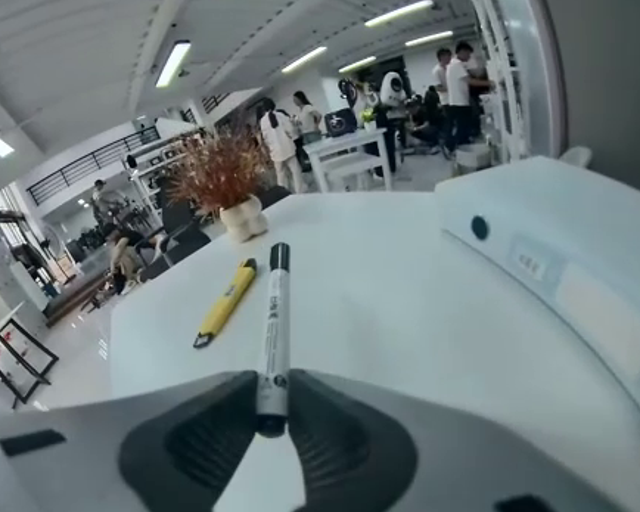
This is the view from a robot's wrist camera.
(1) how far behind the yellow utility knife at (226,300), depth-wise, is point (323,264)? Roughly is fine.
Solution: About 2 inches.
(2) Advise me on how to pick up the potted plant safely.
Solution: Hold it by the pale pot rather than the thin, delicate-looking stems, and keep it upright.
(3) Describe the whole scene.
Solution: A gripper holds a marker over a white tabletop, with a yellow cutter and a potted reddish-brown plant nearby. Behind the table is a large, bright indoor space with long ceiling lights and a railing. Several people are standing or sitting in the background.
(4) point (103,295) or the dried plant at (220,180) nearer to camera
Solution: The dried plant at (220,180).
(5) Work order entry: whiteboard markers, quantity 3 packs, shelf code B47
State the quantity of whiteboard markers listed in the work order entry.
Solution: 3 packs
(6) Can you estimate how far the yellow utility knife at (226,300) is from point (305,258)? Roughly is fine.
Solution: About 5 inches.
(7) Report the depth value at point (233,322). Roughly is fine.
Solution: About 10 inches.
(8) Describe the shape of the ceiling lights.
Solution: Long, straight and narrow
